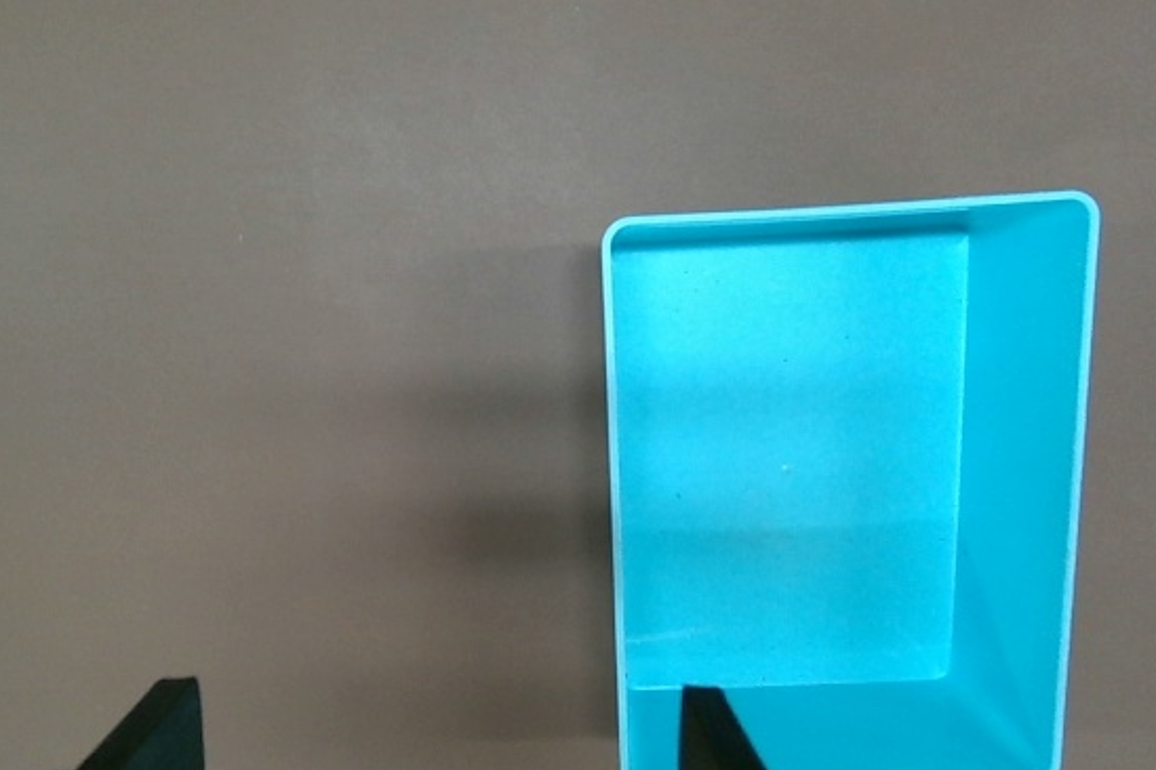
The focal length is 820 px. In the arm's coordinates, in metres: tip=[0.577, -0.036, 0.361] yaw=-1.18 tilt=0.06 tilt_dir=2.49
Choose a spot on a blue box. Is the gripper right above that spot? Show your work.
Blue box: pixel (849, 383)
Spot straight below the gripper: (508, 420)
Error right in the image: about 0.215 m
Error up in the image: about 0.022 m
Image right, in the arm's axes = (cos(yaw), sin(yaw)) = (cos(-1.18), sin(-1.18)) = (0.381, -0.925)
Image up, in the arm's axes = (-sin(yaw), cos(yaw)) = (0.925, 0.381)
Move = error right * image right + error up * image up = 0.215 * (0.381, -0.925) + 0.022 * (0.925, 0.381) = (0.102, -0.190) m
Goal = tip + move = (0.577, -0.036) + (0.102, -0.190) = (0.679, -0.226) m
Distance to move = sqrt(0.102^2 + (-0.190)^2) = 0.216 m
Lined up (within 0.02 m)? 0.216 >= 0.02, so no
